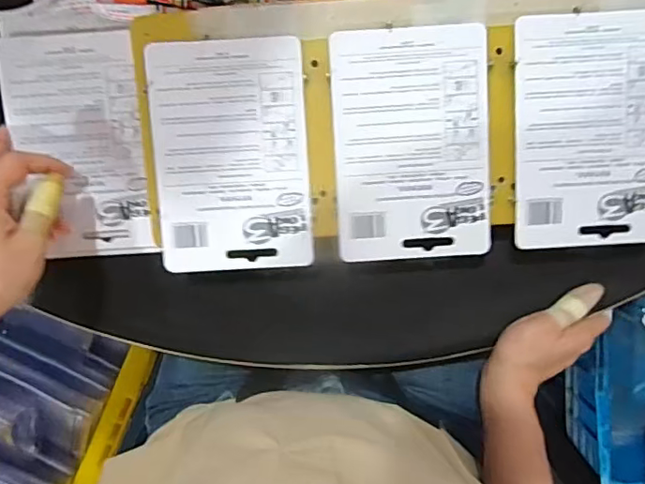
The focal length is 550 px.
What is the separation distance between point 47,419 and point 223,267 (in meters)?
0.316

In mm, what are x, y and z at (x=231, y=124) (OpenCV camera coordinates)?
(-66, -85, 393)

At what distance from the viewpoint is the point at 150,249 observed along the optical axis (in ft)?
1.435

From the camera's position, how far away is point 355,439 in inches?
11.90

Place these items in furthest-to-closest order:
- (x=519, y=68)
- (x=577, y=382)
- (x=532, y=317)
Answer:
1. (x=577, y=382)
2. (x=532, y=317)
3. (x=519, y=68)

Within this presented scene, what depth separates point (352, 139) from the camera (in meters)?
0.396

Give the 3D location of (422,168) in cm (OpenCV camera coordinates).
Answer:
(7.3, -5.4, 39.8)

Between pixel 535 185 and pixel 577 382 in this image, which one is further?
pixel 577 382

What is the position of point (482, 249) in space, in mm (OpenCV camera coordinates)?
(119, 6, 407)

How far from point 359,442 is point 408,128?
0.219 metres

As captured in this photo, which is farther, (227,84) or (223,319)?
(223,319)

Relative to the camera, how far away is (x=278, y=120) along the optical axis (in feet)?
1.291

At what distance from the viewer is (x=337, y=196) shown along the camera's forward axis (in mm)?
401

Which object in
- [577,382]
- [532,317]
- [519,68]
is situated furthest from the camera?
[577,382]

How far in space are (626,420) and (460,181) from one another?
0.578m

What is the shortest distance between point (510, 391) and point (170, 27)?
1.235ft

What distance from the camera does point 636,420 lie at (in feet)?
2.523

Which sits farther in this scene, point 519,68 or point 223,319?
point 223,319

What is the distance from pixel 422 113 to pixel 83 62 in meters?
0.259

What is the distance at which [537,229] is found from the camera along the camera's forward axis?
1.315ft

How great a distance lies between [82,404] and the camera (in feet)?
1.941

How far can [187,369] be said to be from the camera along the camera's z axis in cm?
52.5

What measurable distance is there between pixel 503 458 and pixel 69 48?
1.503 ft
